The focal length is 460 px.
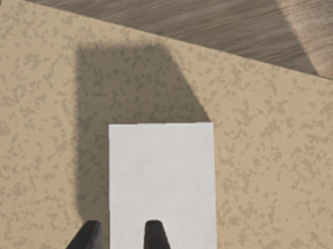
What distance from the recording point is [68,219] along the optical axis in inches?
8.70

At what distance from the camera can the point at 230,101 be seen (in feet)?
0.703

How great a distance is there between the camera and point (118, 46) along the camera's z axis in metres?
0.220

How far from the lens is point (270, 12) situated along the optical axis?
303 mm

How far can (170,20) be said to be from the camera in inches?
12.17
